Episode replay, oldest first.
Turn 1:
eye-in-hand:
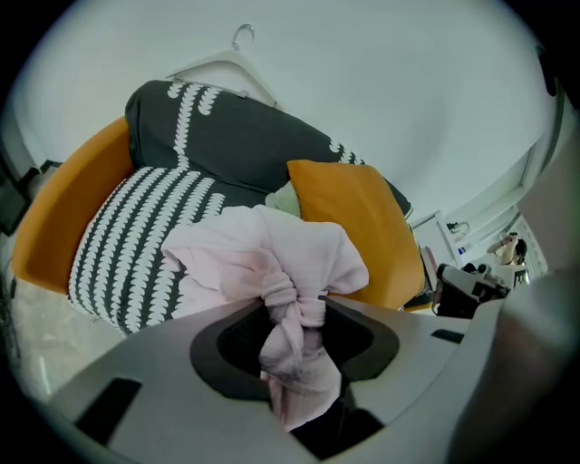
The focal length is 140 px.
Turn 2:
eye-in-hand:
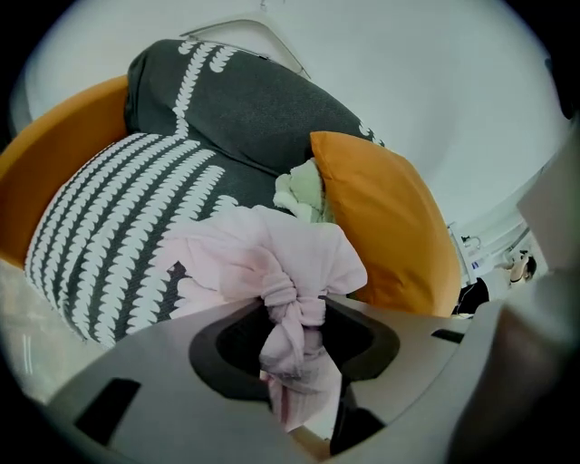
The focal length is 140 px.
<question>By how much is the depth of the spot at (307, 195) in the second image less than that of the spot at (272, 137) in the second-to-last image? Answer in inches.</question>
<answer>4 inches</answer>
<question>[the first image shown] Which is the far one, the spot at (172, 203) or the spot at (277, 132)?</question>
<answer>the spot at (277, 132)</answer>
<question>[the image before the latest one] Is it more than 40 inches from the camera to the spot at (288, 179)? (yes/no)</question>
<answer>no</answer>
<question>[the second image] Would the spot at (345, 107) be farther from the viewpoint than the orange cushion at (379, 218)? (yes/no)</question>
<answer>yes</answer>
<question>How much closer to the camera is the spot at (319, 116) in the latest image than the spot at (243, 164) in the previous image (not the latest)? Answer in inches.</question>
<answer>6 inches</answer>
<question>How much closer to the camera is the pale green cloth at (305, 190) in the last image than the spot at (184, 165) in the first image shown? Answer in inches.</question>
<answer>4 inches</answer>
